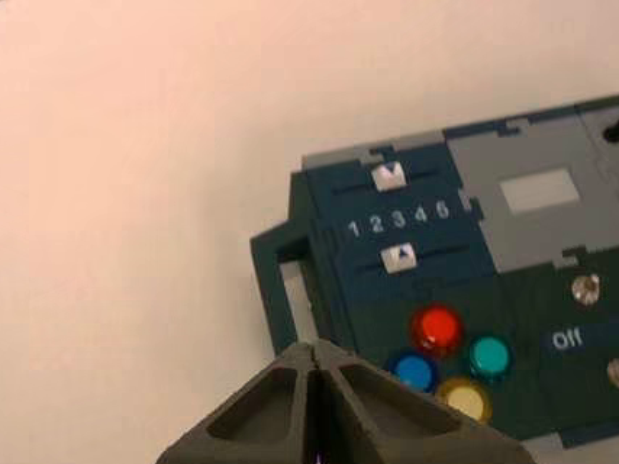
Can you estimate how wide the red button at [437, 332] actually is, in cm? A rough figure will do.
3 centimeters
